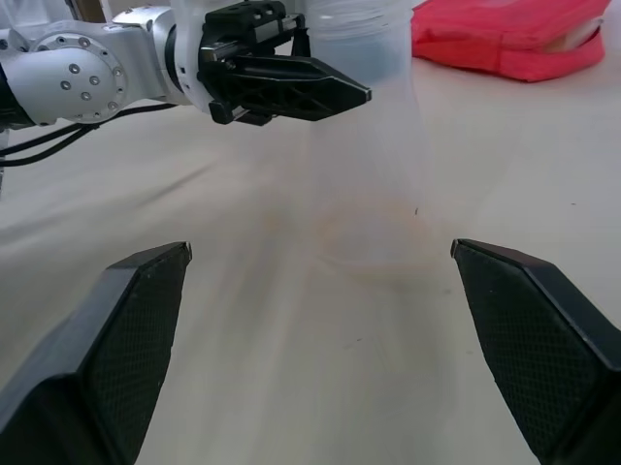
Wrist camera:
Between point (140, 296) and point (401, 65), which is further from where the shot was taken?
Point (401, 65).
Give me the direct distance from point (507, 264) to point (140, 296). Answer in m.
About 0.073 meters.
Compute the depth difference, point (121, 18) minus point (203, 57). Answer in m.
About 0.046 meters.
